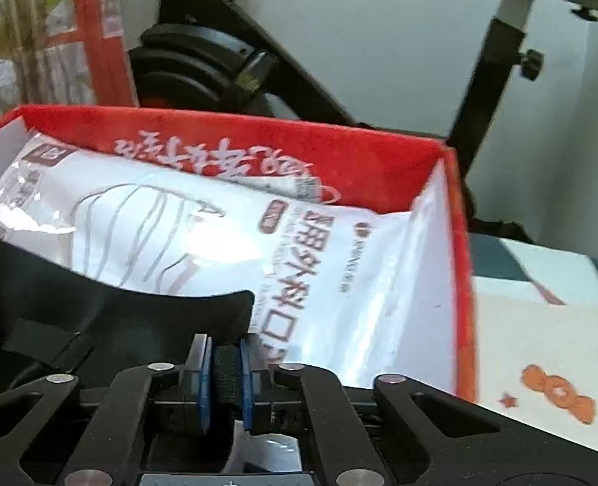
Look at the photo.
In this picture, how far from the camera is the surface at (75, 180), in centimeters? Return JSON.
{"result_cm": 24.2}
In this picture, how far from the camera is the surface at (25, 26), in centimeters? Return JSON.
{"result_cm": 49.6}
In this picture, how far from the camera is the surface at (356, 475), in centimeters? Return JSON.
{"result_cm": 6.4}
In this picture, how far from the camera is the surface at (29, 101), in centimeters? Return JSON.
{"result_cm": 54.6}
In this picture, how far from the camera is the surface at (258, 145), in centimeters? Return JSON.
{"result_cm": 26.5}
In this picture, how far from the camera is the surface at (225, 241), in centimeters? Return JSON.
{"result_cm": 22.8}
